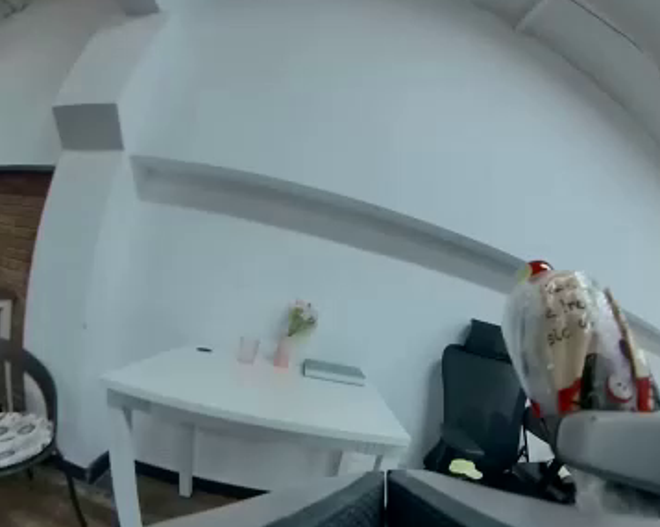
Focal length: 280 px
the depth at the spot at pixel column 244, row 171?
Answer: 1.13 m.
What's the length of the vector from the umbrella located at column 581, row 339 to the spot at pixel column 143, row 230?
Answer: 1.52 m.
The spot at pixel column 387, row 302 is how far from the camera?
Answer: 1.23 m.
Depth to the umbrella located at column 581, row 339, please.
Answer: 0.09 m.
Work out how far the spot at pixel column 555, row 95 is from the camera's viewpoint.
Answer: 1.29 m.
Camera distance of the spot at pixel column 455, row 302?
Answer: 1.25 m.
